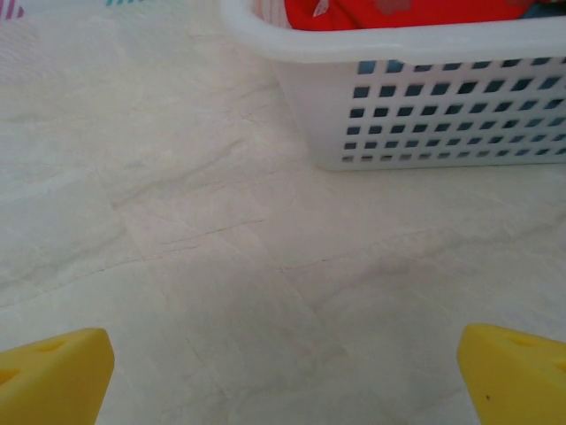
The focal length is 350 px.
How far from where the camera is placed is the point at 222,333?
0.165 m

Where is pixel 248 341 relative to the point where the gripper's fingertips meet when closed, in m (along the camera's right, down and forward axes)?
(-0.015, 0.024, 0.069)

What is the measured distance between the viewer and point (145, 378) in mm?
156

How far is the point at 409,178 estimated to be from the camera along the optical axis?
0.210m

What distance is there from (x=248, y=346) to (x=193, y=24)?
31.7 centimetres

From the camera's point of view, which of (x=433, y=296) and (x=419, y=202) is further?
(x=419, y=202)

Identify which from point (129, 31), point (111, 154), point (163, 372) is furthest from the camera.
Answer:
point (129, 31)

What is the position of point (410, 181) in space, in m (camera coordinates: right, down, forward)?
(0.079, -0.019, 0.208)

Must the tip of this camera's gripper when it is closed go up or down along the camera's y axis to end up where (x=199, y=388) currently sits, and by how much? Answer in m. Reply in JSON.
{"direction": "down", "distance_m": 0.042}

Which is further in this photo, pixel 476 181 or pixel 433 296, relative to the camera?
pixel 476 181

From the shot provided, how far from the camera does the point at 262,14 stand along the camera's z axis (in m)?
0.147

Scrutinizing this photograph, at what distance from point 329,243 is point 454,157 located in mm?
90

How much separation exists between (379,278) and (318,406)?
0.218 ft

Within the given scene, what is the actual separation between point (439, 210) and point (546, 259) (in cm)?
5.5

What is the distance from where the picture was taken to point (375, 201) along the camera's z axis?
202 mm

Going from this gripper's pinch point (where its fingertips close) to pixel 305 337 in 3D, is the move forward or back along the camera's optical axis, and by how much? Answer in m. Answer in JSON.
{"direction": "forward", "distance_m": 0.068}

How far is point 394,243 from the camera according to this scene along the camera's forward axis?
18.5 centimetres

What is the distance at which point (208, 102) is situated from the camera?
0.878ft

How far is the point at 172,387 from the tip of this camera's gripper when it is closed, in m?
0.088

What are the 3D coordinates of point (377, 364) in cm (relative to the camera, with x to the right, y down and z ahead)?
(4.3, 6.6, 15.2)

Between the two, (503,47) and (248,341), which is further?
(248,341)

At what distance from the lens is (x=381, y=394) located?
145 mm

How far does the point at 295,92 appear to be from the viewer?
0.509ft

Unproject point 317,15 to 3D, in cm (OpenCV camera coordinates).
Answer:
(2.3, -12.0, 20.9)

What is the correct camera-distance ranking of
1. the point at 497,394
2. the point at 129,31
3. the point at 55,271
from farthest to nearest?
the point at 129,31
the point at 55,271
the point at 497,394

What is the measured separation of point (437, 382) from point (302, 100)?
136 millimetres

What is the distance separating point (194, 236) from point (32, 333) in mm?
92
